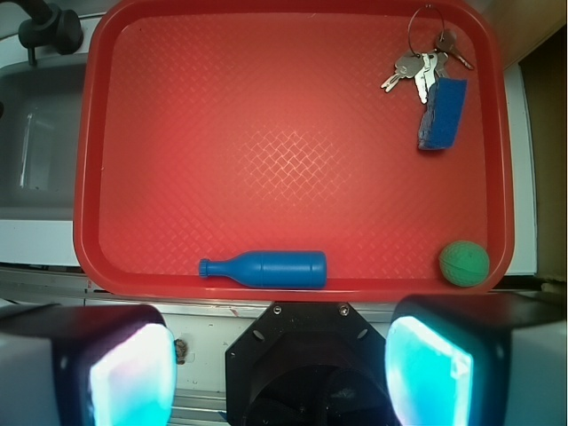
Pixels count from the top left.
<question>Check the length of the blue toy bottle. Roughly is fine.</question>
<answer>Somewhere around 0.12 m.</answer>
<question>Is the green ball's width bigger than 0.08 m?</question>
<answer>no</answer>
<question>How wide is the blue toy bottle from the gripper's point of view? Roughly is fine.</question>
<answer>roughly 0.03 m</answer>
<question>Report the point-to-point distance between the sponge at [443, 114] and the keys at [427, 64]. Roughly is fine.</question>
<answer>~0.06 m</answer>
